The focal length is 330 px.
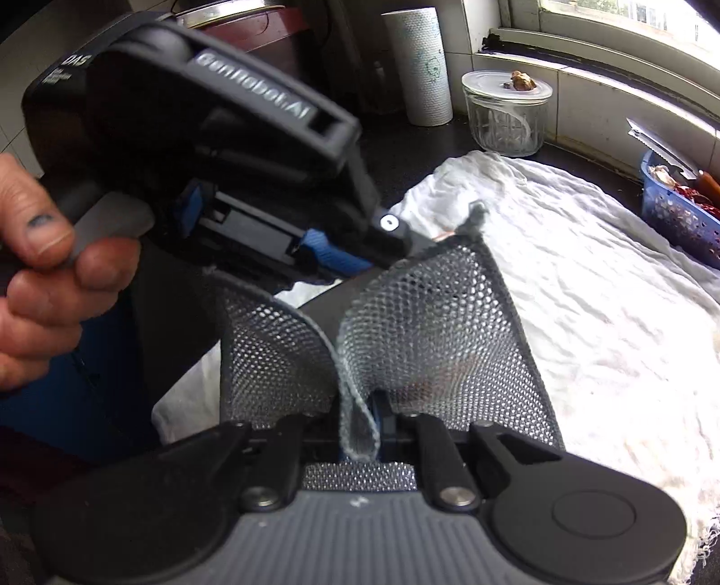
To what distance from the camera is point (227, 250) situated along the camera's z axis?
13.4 cm

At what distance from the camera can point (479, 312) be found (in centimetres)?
10.7

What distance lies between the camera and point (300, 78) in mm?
393

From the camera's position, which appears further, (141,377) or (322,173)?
(141,377)

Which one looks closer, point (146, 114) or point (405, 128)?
point (146, 114)

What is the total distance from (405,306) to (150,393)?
25.6 centimetres

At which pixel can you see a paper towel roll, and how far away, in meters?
(418, 67), 0.346 meters

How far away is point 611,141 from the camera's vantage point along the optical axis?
263 millimetres

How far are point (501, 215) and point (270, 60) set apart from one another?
1.179ft

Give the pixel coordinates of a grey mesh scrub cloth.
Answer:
[428, 341]

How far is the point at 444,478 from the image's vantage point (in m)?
0.061

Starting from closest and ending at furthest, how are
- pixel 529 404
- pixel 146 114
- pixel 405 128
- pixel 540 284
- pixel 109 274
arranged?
pixel 146 114 → pixel 109 274 → pixel 529 404 → pixel 540 284 → pixel 405 128

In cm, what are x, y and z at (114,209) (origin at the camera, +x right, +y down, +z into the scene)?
(-8.1, -3.6, 8.6)

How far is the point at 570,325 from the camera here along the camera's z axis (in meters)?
0.193

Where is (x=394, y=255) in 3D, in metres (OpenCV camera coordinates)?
(0.012, -0.021, 0.110)

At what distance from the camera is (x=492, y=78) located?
11.67 inches

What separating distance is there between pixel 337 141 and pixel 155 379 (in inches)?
10.74

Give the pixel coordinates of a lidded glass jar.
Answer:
[506, 112]

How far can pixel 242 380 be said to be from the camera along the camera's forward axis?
0.376 feet

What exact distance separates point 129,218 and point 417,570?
0.398ft
